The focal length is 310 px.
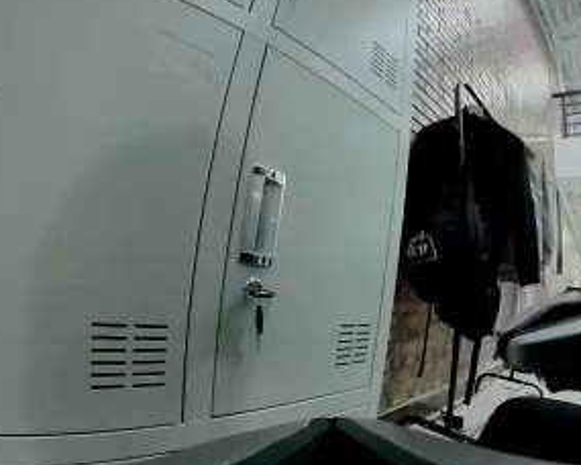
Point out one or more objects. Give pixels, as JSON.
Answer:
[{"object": "black bag", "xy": [471, 223]}]

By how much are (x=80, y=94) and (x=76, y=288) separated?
0.170 metres

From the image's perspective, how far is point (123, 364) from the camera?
26.0 centimetres

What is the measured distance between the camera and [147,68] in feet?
0.949

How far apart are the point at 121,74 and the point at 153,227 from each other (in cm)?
15.0

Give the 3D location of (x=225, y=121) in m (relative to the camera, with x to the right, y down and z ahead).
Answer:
(-0.072, -0.121, 0.335)

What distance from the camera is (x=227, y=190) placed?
13.07 inches

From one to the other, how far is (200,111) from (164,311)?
20.4 centimetres

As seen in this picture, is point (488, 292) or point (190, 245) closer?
point (190, 245)

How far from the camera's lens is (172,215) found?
0.299 metres

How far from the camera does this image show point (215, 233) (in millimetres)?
322

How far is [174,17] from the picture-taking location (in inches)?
12.00

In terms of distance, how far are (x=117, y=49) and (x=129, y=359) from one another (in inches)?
11.51

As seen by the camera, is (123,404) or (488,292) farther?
(488,292)

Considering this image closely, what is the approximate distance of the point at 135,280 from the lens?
0.275 m

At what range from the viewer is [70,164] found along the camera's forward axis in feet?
0.816

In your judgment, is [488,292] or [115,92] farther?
[488,292]

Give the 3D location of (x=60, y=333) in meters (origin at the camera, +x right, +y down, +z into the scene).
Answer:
(-0.201, 0.079, 0.232)
